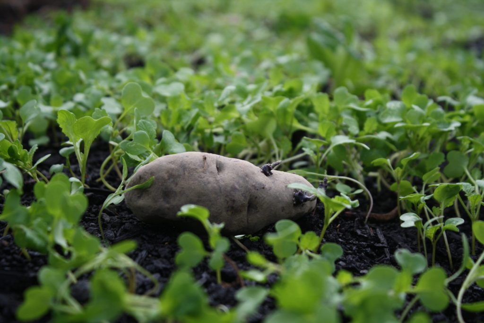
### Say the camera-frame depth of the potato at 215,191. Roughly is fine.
14 inches

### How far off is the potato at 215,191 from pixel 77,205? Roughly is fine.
3 inches

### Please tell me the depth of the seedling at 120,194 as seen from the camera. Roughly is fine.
15 inches

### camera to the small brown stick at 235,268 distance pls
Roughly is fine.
14 inches

